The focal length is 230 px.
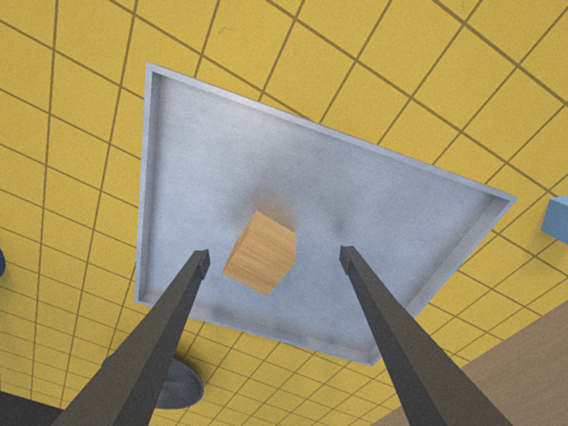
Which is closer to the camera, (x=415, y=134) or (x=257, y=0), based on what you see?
(x=257, y=0)

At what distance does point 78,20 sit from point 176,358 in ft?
0.871

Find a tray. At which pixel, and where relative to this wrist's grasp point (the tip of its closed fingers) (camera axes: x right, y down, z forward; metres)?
(305, 193), offset (0.021, -0.041, 0.000)

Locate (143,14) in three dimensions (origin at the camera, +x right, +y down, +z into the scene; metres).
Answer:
(-0.075, -0.106, 0.124)

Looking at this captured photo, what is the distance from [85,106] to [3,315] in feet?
0.850

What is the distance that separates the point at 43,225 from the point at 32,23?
0.141m

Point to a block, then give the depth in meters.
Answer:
[262, 255], 0.142 meters

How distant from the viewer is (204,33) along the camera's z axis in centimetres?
12.6

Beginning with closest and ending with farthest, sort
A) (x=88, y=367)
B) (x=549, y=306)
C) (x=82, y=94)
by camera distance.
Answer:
1. (x=82, y=94)
2. (x=549, y=306)
3. (x=88, y=367)

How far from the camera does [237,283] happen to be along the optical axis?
0.200 meters

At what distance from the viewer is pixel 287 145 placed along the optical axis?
146 millimetres

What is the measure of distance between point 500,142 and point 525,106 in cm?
2.1

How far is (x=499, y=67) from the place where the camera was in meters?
0.125

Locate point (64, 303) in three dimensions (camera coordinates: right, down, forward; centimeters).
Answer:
(-21.6, 8.9, 22.8)

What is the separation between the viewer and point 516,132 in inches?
5.46

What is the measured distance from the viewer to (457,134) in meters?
0.141

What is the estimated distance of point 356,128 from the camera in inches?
5.61

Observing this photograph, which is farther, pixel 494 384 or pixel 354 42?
pixel 494 384

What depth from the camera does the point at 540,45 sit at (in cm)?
12.0
